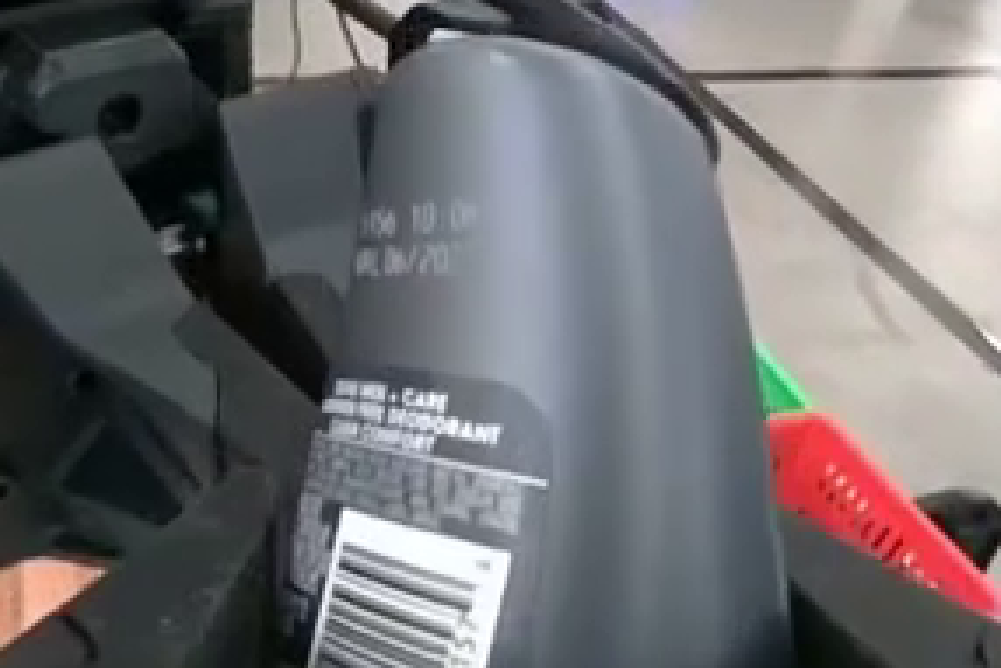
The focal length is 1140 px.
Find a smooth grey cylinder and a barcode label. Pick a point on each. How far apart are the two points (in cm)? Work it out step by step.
Smooth grey cylinder: at (530, 596), depth ≈ 7.3 cm
Barcode label: at (414, 585), depth ≈ 7.6 cm
Gap across the image ≈ 0.7 cm
Depth gap = 7.6 - 7.3 = 0.3 cm
Straight-line distance = sqrt(gap across the image^2 + depth gap^2) = sqrt(0.7^2 + 0.3^2) = 0.8 cm
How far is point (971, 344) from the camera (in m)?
2.29
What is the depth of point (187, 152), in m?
0.17
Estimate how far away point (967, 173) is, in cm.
298.1
